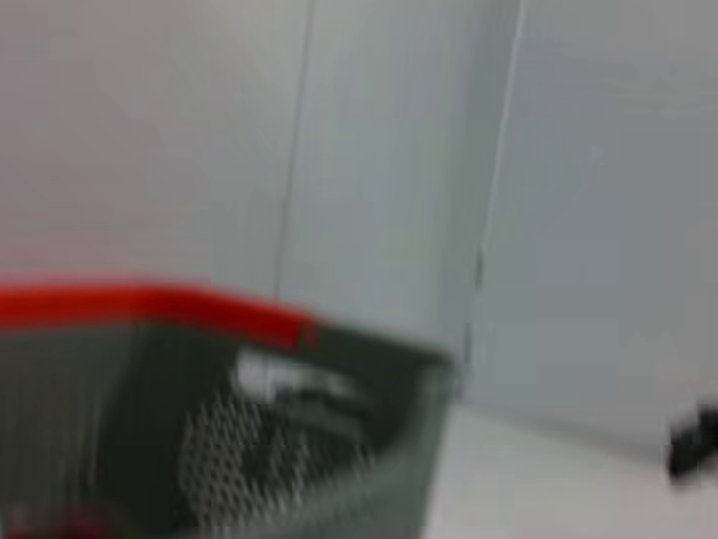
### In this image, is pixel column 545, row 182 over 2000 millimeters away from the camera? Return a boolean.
false

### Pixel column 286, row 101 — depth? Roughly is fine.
627 millimeters

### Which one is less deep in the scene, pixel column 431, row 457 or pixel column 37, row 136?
pixel column 431, row 457

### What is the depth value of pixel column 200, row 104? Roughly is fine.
553 millimeters

